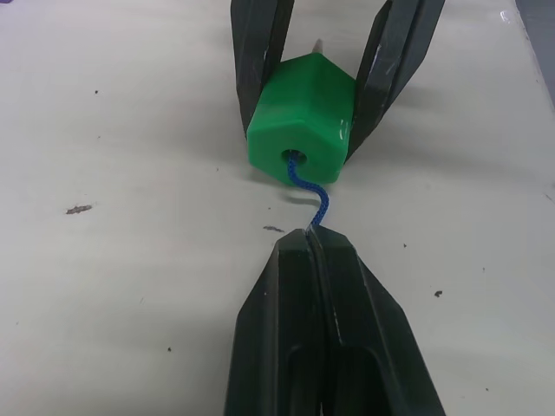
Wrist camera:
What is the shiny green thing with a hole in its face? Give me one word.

Bead

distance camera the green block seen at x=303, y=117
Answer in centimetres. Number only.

8.8

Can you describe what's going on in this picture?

Two dark robotic grippers are working over a pale, scuffed surface. One holds a green faceted bead, while the other, in the foreground, pinches a blue cord that goes into the bead's hole. It looks like the bead is being threaded.

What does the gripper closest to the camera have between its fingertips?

A blue cord

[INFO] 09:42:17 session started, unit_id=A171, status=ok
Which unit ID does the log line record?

A171

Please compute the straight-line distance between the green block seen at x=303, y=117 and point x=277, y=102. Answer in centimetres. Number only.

1.1

